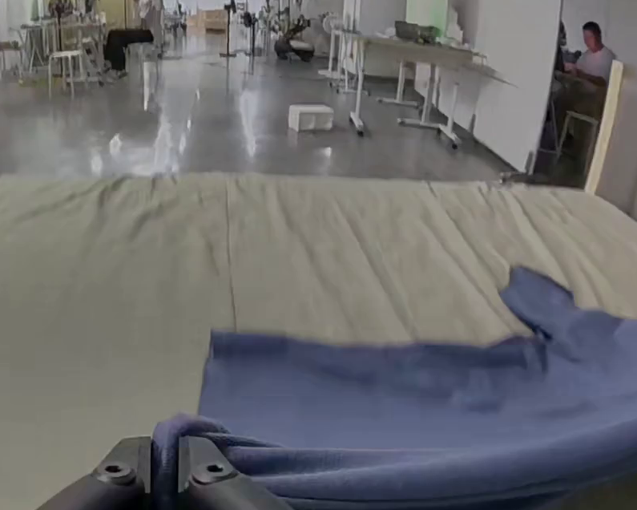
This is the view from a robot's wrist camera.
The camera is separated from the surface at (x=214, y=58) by 244.3 in.
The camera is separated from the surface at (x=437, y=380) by 19.6 in.
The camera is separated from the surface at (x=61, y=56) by 161.8 in.
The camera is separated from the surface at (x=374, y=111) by 168.0 in.
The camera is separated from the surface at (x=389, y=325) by 22.9 in.
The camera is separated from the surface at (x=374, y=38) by 125.7 in.
